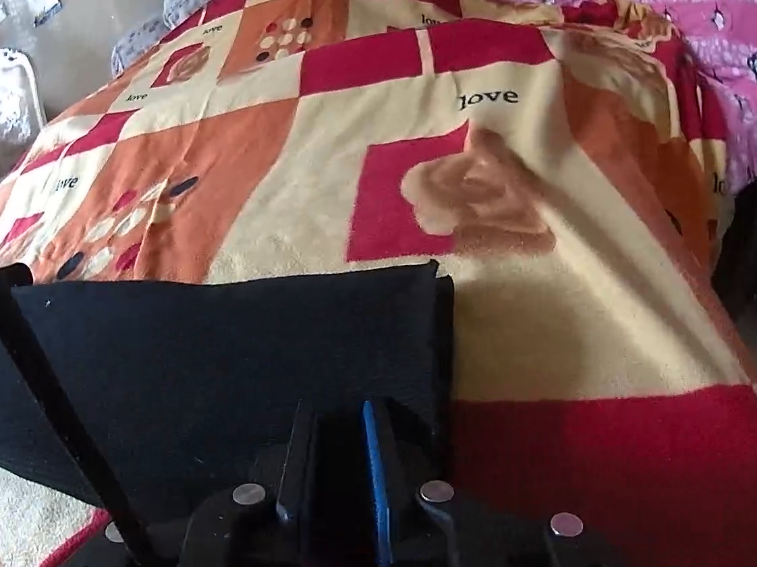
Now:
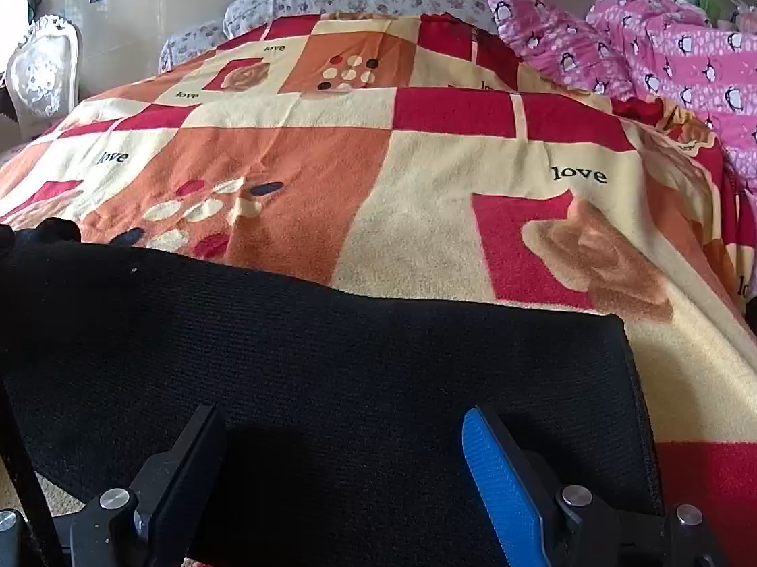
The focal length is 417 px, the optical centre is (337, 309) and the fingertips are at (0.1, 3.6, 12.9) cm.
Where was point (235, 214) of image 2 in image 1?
[150, 221]
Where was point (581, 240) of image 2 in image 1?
[469, 173]
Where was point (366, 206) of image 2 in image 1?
[262, 184]
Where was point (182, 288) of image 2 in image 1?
[75, 312]
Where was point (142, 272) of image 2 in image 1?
[53, 303]
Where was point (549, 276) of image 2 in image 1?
[413, 224]
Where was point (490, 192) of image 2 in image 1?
[389, 139]
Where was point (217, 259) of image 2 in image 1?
[128, 271]
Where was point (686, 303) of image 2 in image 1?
[564, 228]
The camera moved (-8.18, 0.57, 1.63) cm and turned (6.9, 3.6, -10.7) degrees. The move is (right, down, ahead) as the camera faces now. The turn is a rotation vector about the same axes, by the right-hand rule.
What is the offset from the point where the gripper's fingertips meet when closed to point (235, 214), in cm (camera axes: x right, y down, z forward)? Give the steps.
In image 1: (150, 221)
Lens distortion: too large to triangulate
Estimated depth ~ 28.6 cm
Right of the camera ~ -7.3 cm
Down from the camera ~ -6.8 cm
Offset = (right, down, depth) - fingertips = (-7.3, -6.8, 28.6) - (0.1, 3.6, 12.9) = (-7.4, -10.4, 15.7) cm
Between the fingers? no
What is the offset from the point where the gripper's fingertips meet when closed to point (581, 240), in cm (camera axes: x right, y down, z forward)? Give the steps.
In image 1: (469, 173)
Lens distortion: too large to triangulate
Estimated depth ~ 23.7 cm
Right of the camera ~ 15.9 cm
Down from the camera ~ -4.5 cm
Offset = (right, down, depth) - fingertips = (15.9, -4.5, 23.7) - (0.1, 3.6, 12.9) = (15.8, -8.1, 10.8) cm
Between the fingers? no
